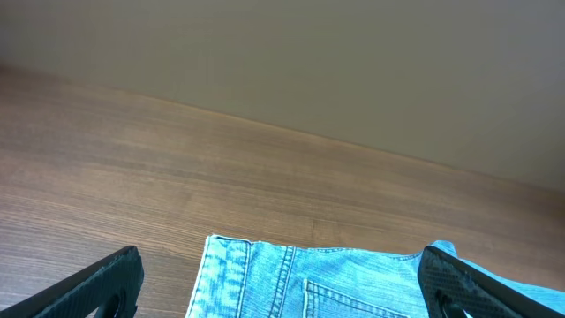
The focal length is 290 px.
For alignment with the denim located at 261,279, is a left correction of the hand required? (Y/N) Y
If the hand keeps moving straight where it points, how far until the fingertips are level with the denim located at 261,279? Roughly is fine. Roughly 13 centimeters ahead of the tips.
